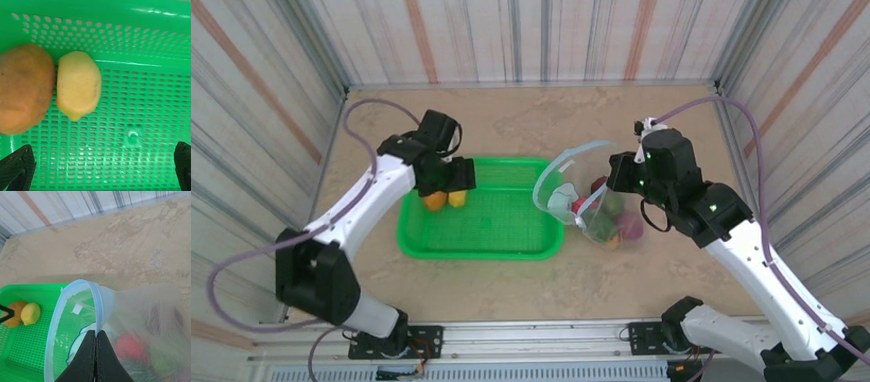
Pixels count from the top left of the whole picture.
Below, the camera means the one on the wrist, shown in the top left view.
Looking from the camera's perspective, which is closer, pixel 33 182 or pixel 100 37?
pixel 100 37

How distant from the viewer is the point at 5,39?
0.464ft

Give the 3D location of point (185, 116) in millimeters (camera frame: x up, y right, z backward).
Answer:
(-29, 121, -227)

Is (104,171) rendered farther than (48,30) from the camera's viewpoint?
Yes

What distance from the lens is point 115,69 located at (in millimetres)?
206

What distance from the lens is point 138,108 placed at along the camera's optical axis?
0.217m

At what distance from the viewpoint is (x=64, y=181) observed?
0.223 m

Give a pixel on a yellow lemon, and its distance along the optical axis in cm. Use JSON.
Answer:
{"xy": [78, 85], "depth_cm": 16.1}

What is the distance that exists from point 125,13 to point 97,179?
20.1cm

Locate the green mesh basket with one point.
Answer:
(151, 120)

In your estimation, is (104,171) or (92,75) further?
(104,171)

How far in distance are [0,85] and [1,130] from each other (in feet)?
0.136

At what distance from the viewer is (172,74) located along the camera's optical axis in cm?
21.5

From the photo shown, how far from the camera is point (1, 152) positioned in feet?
0.651

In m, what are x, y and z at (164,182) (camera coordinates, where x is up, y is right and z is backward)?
(-0.122, 0.097, -0.238)

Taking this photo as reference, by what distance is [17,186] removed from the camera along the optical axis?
8.4 centimetres

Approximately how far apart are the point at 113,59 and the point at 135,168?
14.8 centimetres

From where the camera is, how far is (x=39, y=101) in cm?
15.1

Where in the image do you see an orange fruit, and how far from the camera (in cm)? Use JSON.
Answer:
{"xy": [17, 88], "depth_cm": 14.1}
